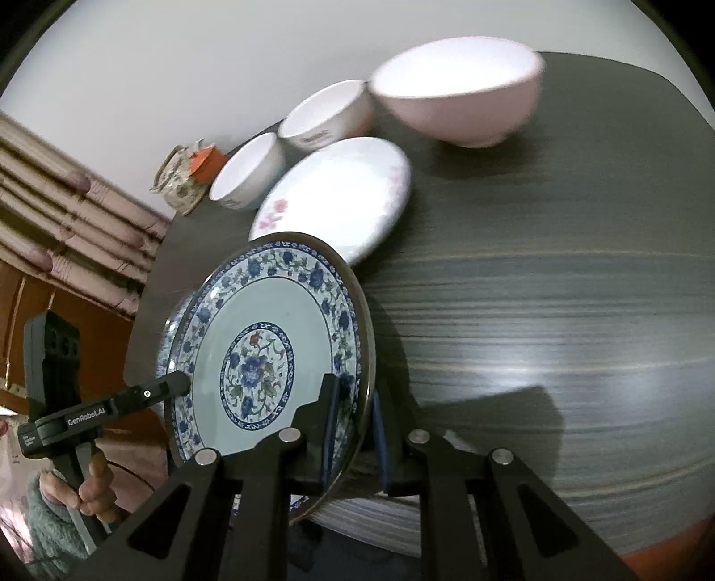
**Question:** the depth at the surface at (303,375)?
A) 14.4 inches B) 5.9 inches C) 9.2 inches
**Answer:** B)

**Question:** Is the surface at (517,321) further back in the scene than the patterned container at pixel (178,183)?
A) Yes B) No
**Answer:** B)

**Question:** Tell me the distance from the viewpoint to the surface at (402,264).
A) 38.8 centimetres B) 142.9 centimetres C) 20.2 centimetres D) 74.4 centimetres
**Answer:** C)

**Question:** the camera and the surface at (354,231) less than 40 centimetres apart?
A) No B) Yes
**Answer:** B)

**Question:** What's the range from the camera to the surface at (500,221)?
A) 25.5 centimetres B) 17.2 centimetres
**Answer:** B)

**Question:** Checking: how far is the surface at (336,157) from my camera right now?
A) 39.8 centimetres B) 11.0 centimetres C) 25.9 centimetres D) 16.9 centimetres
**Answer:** C)

